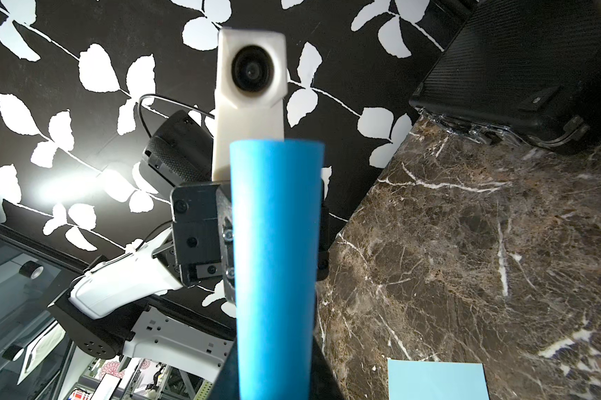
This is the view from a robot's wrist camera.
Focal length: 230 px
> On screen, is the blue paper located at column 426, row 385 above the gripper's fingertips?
No
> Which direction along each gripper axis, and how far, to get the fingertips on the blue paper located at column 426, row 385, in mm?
Right: 183 mm, then down: 213 mm, then forward: 99 mm
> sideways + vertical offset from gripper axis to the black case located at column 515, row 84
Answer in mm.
Right: 286 mm, then up: 86 mm
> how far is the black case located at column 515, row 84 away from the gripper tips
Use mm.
Roughly 388 mm
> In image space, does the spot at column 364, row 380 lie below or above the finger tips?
Below
